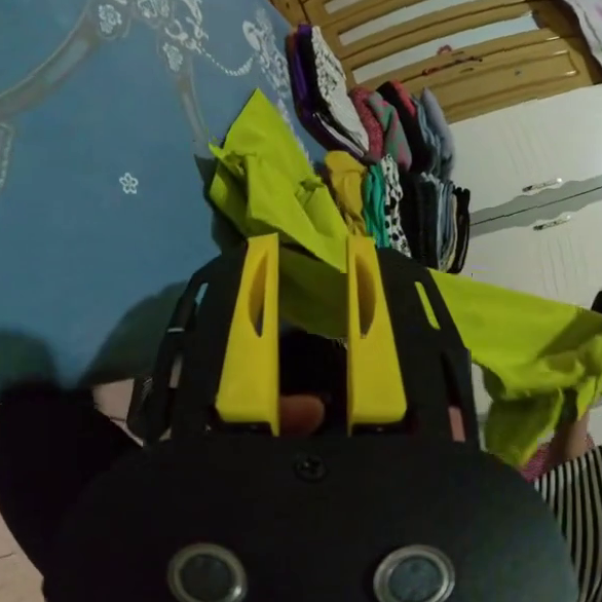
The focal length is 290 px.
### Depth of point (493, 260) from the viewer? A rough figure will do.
65 inches

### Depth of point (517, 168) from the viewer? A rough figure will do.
59 inches

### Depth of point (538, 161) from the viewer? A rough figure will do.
55 inches

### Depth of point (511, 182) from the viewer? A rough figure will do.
60 inches

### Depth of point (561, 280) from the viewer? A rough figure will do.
57 inches

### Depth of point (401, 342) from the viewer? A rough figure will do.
3 inches

